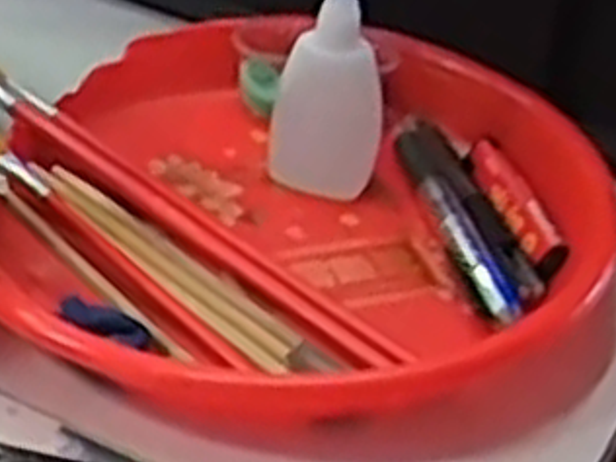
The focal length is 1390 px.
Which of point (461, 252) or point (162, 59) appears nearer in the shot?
point (461, 252)

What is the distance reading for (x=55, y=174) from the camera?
55.4cm

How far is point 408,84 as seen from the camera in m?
0.627

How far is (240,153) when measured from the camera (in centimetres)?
59.6

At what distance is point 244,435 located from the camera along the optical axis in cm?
45.9

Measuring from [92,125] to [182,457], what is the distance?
17.8cm

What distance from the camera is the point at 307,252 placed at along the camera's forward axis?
0.534 metres

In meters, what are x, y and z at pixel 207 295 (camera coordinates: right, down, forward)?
(-0.037, 0.024, 0.509)

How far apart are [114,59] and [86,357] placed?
0.203 meters

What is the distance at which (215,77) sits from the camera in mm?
627

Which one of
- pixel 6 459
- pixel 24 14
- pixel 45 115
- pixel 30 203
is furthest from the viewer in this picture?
pixel 24 14

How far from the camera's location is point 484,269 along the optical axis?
1.700ft

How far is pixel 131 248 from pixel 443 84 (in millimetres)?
174

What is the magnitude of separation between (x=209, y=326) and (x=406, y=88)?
0.180 meters

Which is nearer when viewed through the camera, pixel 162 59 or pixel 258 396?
pixel 258 396

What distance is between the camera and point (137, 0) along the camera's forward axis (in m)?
0.717

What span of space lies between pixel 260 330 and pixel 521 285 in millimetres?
101

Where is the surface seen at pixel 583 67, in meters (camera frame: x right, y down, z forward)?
(0.134, -0.079, 0.687)

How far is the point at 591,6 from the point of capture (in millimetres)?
621

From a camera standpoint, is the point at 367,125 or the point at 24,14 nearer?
the point at 367,125

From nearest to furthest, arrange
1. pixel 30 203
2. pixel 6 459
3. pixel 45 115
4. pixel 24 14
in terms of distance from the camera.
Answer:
pixel 6 459
pixel 30 203
pixel 45 115
pixel 24 14

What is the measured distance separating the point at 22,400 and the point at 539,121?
0.246m

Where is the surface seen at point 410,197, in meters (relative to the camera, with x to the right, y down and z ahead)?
(0.042, -0.014, 0.574)
